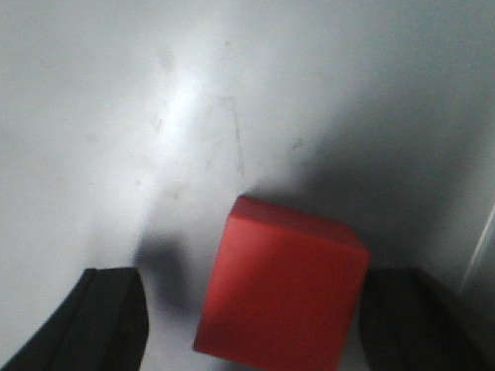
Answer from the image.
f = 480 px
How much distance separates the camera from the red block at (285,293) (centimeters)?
approximately 11.1 centimeters

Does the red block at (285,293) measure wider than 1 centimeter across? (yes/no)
yes

